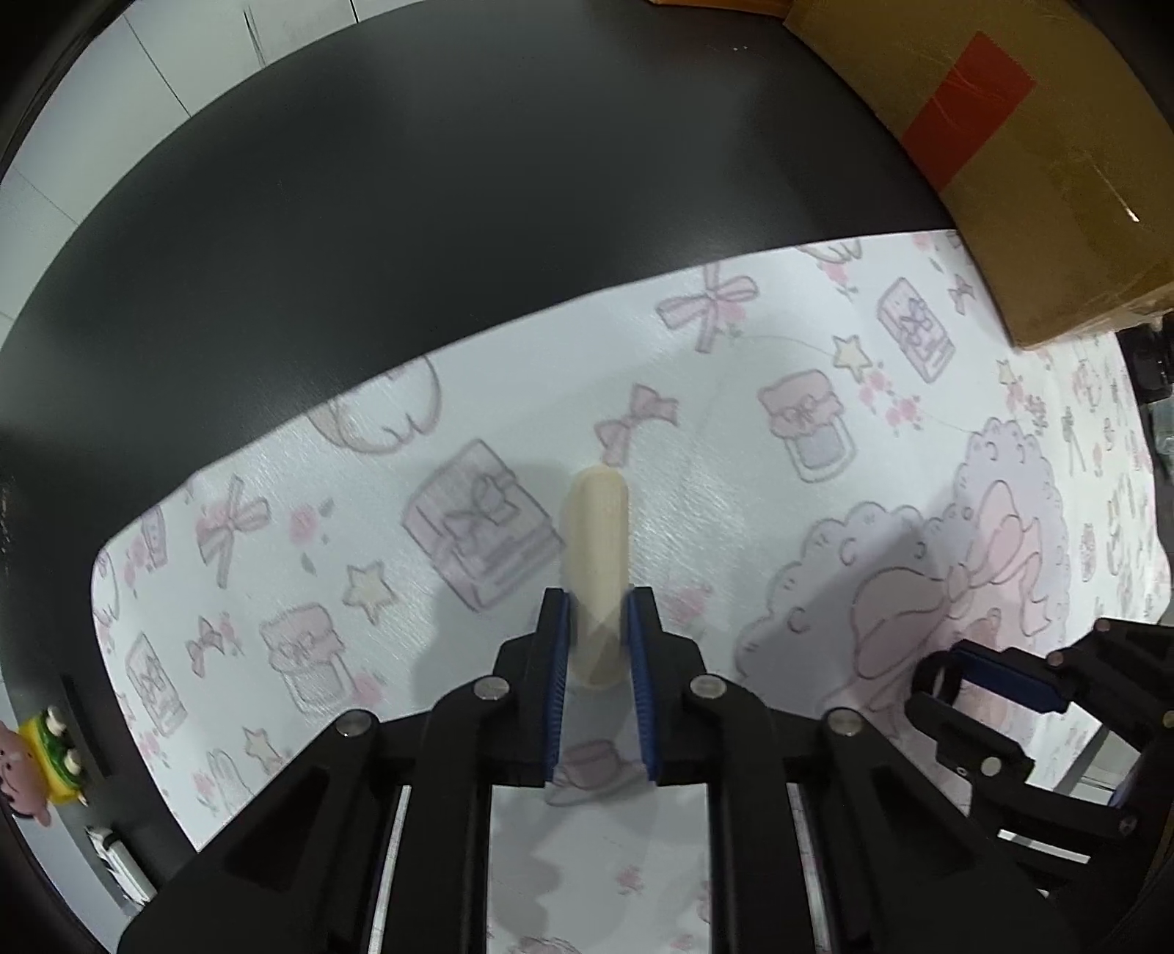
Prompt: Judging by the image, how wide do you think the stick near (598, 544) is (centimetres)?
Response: 1.9 cm

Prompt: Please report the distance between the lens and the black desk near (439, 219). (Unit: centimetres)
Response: 13.9 cm

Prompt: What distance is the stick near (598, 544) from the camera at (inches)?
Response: 4.9 in

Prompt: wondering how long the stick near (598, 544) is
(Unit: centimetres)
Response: 6.6 cm

